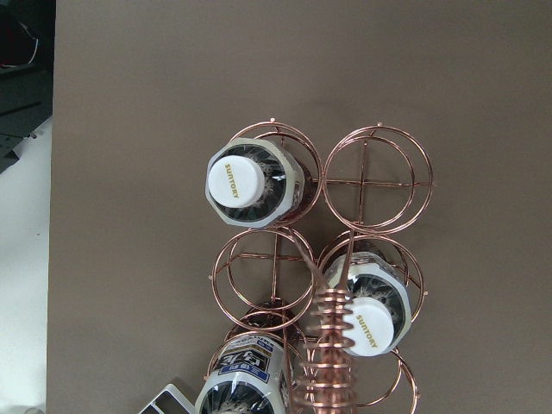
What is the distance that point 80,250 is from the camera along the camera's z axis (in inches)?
18.26

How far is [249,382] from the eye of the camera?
0.270 m

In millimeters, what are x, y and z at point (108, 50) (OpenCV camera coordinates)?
(-189, -178, 450)

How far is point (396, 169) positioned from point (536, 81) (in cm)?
16.6

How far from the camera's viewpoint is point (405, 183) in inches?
16.79

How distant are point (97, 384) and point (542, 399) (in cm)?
49.4

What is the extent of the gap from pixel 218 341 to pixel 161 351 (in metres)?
0.068

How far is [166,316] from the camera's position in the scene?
45.8 cm

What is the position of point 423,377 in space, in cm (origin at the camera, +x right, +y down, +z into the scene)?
(15.9, 18.2, 43.3)

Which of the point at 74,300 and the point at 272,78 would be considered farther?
the point at 74,300

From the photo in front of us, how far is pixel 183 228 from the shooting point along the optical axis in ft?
1.482

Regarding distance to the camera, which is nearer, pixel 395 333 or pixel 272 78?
pixel 395 333

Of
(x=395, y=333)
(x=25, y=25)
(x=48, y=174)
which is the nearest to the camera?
(x=395, y=333)

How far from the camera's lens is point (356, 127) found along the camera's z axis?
42.8 cm

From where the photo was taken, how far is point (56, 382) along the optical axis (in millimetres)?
474

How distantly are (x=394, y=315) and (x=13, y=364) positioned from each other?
59.4 cm

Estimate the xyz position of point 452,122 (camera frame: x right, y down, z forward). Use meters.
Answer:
(0.184, -0.091, 0.419)

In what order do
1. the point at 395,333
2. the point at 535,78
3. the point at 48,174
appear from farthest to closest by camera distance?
1. the point at 48,174
2. the point at 535,78
3. the point at 395,333

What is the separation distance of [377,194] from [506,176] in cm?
13.3

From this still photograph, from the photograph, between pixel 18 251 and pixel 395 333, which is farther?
pixel 18 251

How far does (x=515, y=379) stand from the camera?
1.393 feet

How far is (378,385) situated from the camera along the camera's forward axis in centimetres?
43.9

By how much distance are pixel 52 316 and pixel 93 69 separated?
0.291 metres
